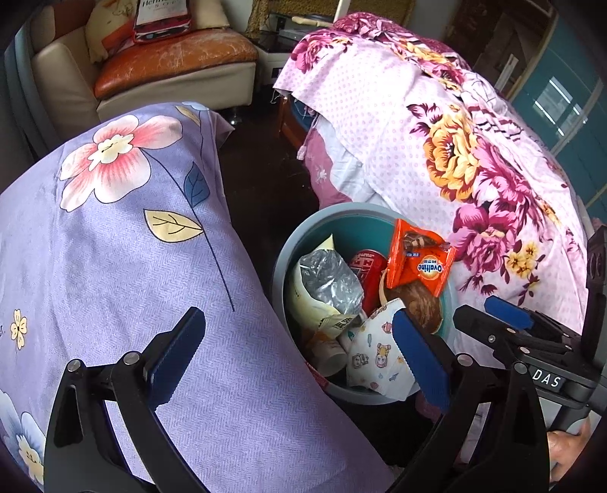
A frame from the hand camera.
When the purple floral sheet at (114,247) and the cartoon-print paper at (376,357) are compared by camera distance, the farther is the cartoon-print paper.
Between the purple floral sheet at (114,247) and the cartoon-print paper at (376,357), the distance is 26.1 centimeters.
The spot at pixel (333,374) lies at roughly 24.6 centimeters from the camera.
Going straight from the spot at pixel (371,393) to the spot at pixel (236,337) covers 15.2 centimeters.
In terms of distance to the camera, between the spot at pixel (266,368) and the spot at pixel (142,209) the larger belongs to the spot at pixel (142,209).
Seen from the camera, the spot at pixel (276,405) lies at a depth of 12.4 centimeters.
